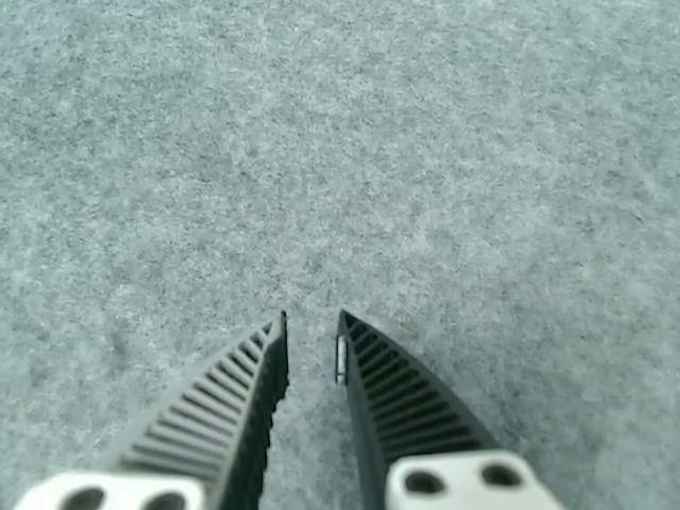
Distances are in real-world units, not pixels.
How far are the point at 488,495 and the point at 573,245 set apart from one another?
14.1cm

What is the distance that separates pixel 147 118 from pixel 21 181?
55 mm

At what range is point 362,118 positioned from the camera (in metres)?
0.210

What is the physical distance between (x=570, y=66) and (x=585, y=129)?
0.038 metres

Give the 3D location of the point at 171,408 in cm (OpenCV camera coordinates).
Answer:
(-3.0, 2.8, 8.7)

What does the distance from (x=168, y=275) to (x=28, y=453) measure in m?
0.072

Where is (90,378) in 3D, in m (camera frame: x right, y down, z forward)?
(-0.084, 0.042, 0.165)

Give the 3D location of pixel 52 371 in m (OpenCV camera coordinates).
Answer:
(-0.097, 0.039, 0.165)

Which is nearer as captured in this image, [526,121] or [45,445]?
[45,445]

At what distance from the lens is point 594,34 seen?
0.241 metres

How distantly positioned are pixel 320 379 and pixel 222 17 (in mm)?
174

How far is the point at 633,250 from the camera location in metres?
0.191

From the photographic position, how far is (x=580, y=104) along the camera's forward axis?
21.9 cm

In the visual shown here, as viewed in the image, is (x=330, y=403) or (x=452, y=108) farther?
(x=452, y=108)

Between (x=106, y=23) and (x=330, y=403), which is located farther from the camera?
(x=106, y=23)

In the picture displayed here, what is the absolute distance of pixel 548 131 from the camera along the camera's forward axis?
211 mm

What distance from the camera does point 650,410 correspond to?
0.166m

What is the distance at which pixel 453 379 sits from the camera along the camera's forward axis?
16.8 cm

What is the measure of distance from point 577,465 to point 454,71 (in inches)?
6.66

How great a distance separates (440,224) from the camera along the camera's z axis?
0.190m

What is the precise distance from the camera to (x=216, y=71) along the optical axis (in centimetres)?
21.7
